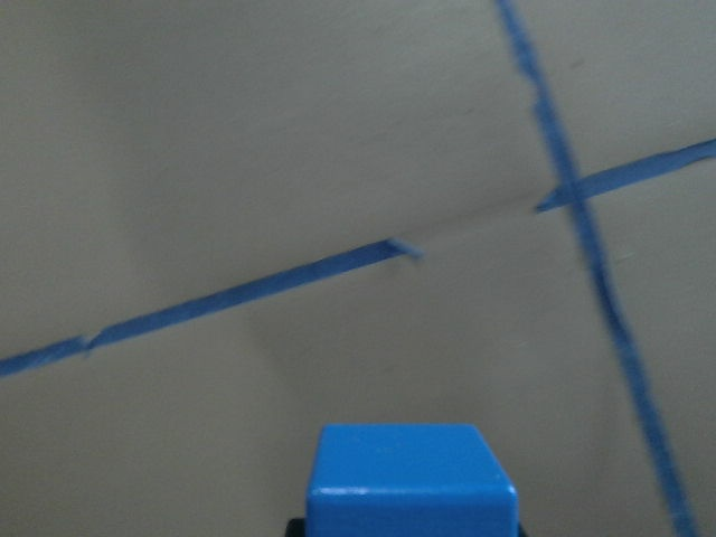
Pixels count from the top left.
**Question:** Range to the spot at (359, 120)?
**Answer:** The spot at (359, 120) sits about 25.4 centimetres away.

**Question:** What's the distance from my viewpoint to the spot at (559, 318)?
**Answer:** I'd estimate 24.4 centimetres.

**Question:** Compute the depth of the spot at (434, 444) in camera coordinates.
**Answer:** 13.9 centimetres or so.

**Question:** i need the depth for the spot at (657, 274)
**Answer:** Looks like 23.6 centimetres.

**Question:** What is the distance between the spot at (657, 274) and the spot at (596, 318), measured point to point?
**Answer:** They're about 3.3 centimetres apart.

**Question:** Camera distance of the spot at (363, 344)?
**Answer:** That's 26.0 centimetres.

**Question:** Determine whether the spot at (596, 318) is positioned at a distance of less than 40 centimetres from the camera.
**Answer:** yes

